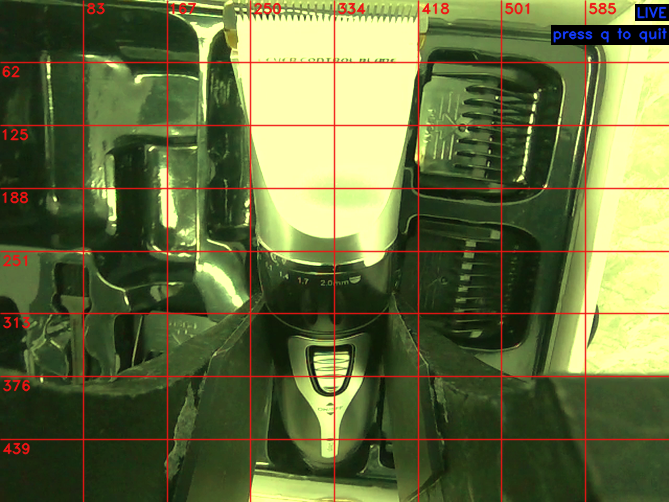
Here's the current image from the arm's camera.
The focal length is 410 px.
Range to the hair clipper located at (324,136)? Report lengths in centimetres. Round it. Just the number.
9
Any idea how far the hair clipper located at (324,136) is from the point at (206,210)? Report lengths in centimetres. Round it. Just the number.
9
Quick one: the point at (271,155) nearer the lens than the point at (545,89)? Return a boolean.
True
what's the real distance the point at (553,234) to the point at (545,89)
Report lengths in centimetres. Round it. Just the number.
5
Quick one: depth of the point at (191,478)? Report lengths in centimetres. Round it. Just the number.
7
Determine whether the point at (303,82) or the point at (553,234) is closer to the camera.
point at (303,82)
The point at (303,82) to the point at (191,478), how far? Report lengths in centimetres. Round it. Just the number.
8
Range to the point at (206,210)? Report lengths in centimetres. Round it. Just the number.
17
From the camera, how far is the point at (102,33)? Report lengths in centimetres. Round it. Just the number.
17
